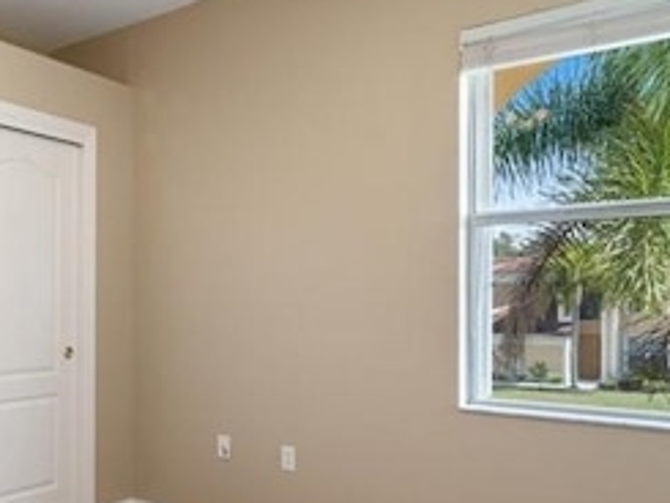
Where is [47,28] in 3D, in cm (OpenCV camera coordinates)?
(-173, -133, 415)

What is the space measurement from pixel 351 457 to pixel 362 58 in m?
1.85

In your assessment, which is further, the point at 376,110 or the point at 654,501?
the point at 376,110

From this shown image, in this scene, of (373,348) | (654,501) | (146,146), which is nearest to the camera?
(654,501)

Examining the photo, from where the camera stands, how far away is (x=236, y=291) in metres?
3.77

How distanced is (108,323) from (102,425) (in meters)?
0.58

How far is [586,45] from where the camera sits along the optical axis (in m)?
3.14

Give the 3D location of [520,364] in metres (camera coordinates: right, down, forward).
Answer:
(0.73, 0.50, 3.27)

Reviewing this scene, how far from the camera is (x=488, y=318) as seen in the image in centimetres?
331

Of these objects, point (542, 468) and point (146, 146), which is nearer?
point (542, 468)

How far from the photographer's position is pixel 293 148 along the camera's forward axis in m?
3.66

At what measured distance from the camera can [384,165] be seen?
11.3 feet

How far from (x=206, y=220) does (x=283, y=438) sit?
4.06 ft

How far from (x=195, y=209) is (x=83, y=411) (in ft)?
4.21

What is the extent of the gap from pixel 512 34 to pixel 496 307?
1.11m

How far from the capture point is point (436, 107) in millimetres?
3355

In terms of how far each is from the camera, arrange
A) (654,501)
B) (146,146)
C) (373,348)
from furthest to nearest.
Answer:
(146,146) → (373,348) → (654,501)

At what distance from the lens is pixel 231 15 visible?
3885mm

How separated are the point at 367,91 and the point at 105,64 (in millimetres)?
1746

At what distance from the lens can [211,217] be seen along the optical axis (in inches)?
153

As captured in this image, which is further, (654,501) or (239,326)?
(239,326)

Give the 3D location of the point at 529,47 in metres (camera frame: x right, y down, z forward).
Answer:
(0.71, -0.79, 3.22)

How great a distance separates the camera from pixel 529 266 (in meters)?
3.28
